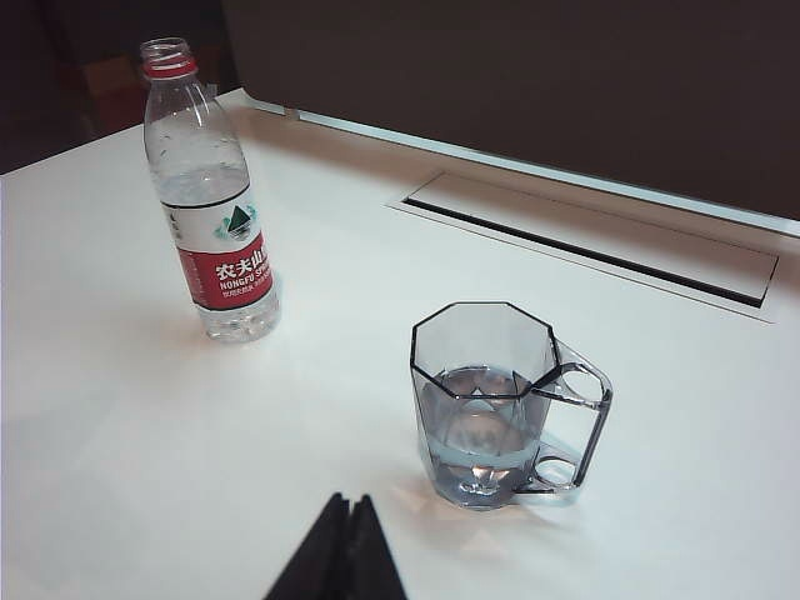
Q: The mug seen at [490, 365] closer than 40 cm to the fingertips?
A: yes
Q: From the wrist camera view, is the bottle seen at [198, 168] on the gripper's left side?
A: yes
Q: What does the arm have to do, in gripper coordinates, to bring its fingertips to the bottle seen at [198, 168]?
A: 13.9 cm to the left, 4.5 cm down, 31.1 cm forward
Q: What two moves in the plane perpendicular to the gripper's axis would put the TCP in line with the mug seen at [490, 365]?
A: 5.6 cm to the right, 13.9 cm down
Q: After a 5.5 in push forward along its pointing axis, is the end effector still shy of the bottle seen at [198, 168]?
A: yes
